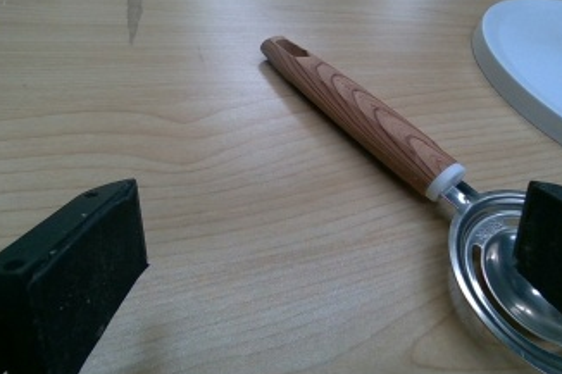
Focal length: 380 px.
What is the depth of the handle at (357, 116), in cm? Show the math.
Real size ≈ 1.9 cm
Edge pixels: (346, 130), (374, 97)
Size in pixels = √((374 − 346)² + (130 − 97)²) = 43 px
Depth = focal length × real size ÷ size in pixels = 380 × 1.9 ÷ 43 = 16.8 cm
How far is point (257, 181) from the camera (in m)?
0.150
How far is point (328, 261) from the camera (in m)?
0.132
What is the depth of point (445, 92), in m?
0.212
